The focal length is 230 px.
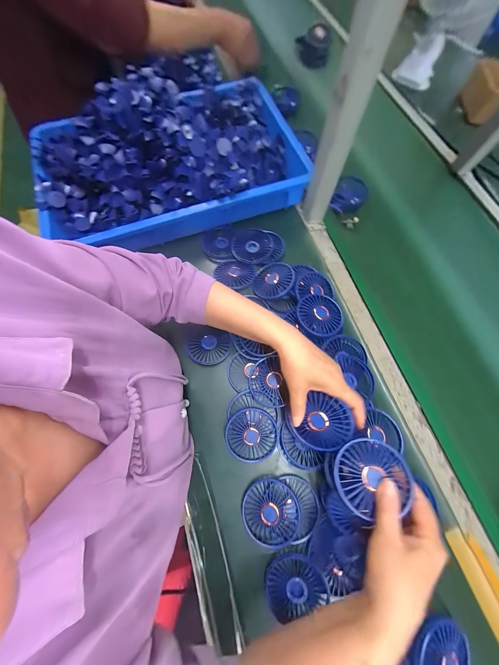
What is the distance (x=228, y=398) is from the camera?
0.43 m

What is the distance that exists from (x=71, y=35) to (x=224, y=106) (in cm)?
45.6

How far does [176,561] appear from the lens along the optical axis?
543 mm

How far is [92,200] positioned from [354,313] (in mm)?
617

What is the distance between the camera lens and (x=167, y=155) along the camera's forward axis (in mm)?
443

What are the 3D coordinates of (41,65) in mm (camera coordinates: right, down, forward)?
(-576, -741, 630)

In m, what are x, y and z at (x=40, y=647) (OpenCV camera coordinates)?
(-0.119, 0.180, 0.130)

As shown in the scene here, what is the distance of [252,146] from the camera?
0.49 metres

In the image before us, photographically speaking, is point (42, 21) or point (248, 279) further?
point (42, 21)

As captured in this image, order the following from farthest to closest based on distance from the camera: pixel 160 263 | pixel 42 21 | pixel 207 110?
pixel 42 21
pixel 207 110
pixel 160 263

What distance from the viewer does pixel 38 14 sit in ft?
1.77

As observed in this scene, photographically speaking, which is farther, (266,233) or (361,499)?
(266,233)

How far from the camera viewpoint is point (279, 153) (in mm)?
532

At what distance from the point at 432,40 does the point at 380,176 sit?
0.43m

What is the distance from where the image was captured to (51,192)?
0.44 meters

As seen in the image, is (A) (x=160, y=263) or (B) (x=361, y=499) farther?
(A) (x=160, y=263)

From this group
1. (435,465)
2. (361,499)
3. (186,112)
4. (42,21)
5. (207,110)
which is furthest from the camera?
(42,21)

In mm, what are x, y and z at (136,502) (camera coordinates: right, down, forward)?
(-109, 165, 221)

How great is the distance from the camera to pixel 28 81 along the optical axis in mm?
689

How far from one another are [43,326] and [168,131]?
46.2 cm

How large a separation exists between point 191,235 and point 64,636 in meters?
0.56

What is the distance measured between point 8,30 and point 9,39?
0.89 inches

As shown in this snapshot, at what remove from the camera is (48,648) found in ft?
0.43
